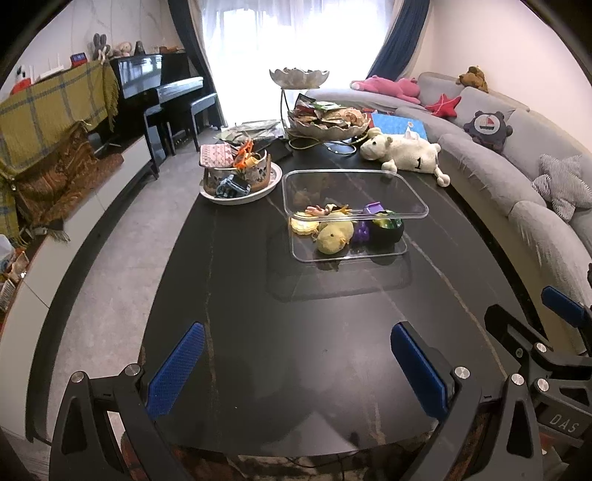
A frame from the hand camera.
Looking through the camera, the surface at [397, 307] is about 31.8 centimetres away.
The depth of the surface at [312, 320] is 31.0 centimetres.
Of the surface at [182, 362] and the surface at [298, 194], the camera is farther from the surface at [298, 194].
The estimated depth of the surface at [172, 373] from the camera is 7.4 centimetres.
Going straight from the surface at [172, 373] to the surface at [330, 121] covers 71.4 centimetres.
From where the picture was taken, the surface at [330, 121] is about 60.0 centimetres away.
